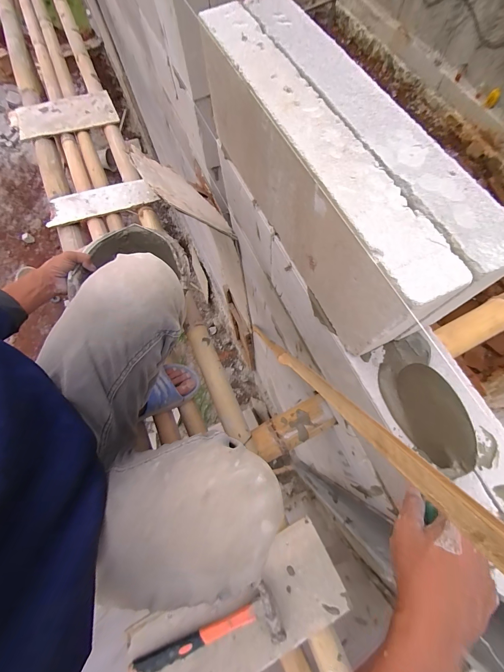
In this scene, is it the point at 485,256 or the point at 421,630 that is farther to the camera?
the point at 485,256

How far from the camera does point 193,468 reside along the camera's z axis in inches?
9.25

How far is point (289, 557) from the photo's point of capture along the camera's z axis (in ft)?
1.842

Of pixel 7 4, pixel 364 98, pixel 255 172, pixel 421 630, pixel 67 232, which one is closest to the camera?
pixel 421 630

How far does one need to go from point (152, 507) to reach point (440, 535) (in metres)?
0.272

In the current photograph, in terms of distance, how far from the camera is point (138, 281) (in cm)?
31.0

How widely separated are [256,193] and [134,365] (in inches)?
16.28

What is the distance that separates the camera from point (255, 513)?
0.730 feet

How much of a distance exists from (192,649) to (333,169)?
0.816 metres

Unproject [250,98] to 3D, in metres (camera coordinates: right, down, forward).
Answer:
(-0.002, -0.349, 0.402)

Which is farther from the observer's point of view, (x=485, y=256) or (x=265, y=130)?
(x=265, y=130)

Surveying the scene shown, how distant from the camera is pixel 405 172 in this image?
12.48 inches

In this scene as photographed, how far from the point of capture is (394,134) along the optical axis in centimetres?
33.9

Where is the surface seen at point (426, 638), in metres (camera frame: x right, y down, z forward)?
(0.142, 0.246, 0.223)

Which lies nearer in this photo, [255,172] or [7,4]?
[255,172]

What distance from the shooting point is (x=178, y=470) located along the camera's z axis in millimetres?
240

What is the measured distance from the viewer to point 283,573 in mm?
553

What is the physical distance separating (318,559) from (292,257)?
1.968 ft

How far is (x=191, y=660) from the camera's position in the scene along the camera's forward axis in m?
0.509

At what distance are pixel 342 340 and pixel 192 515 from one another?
1.125ft

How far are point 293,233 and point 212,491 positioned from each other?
1.315 feet

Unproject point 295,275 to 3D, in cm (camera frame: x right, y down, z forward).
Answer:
(8.3, -11.6, 52.3)

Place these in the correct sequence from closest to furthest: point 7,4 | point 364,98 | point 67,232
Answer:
point 364,98 → point 67,232 → point 7,4
